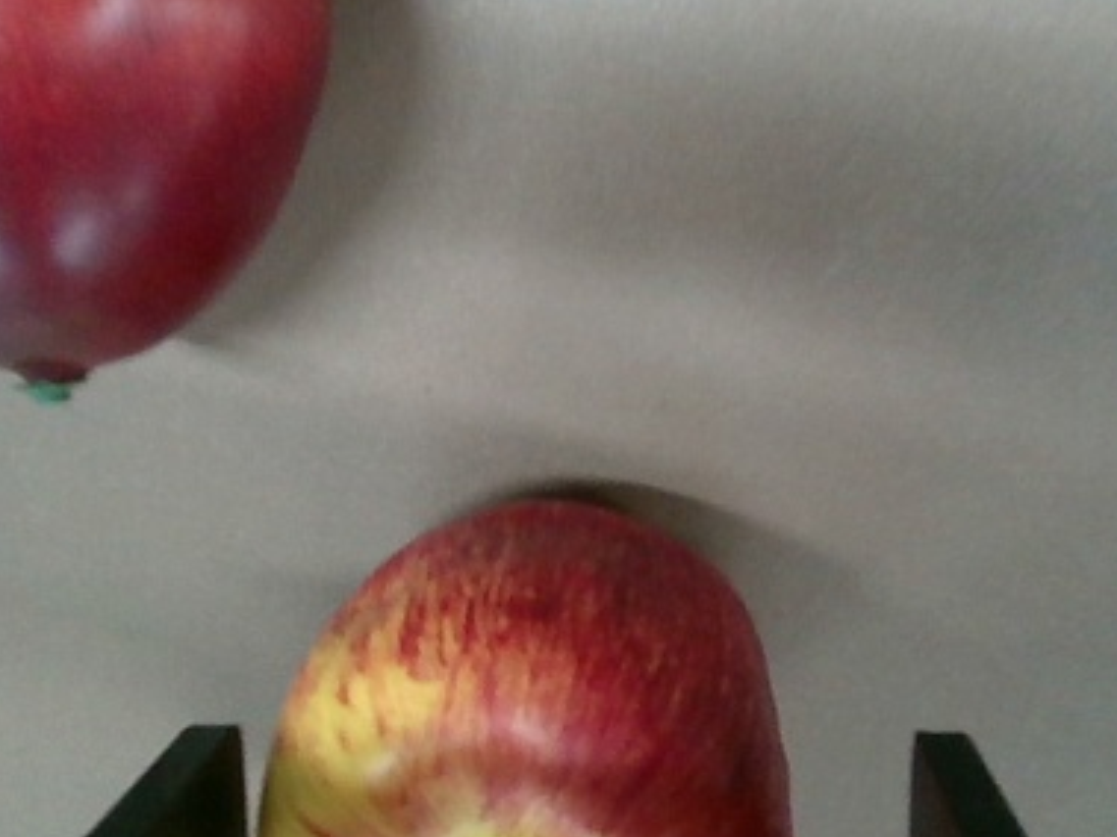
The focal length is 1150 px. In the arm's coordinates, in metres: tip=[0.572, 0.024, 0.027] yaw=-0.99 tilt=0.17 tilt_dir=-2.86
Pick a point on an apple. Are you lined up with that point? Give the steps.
Apple: pixel (531, 785)
Where the gripper would land: (577, 795)
Gap right in the picture ~ -0.001 m
Gap up in the picture ~ 0.024 m
Picture right, in the arm's axes = (cos(yaw), sin(yaw)) = (cos(-0.99), sin(-0.99)) = (0.549, -0.836)
Picture up, in the arm's axes = (-sin(yaw), cos(yaw)) = (0.836, 0.549)
Move = gap right * picture right + gap up * picture up = -0.001 * (0.549, -0.836) + 0.024 * (0.836, 0.549) = (0.020, 0.014) m
Goal = tip + move = (0.572, 0.024) + (0.020, 0.014) = (0.592, 0.038) m
Length of the move = sqrt(0.020**2 + 0.014**2) = 0.024 m
Lined up (within 0.02 m)? 0.024 >= 0.02, so no
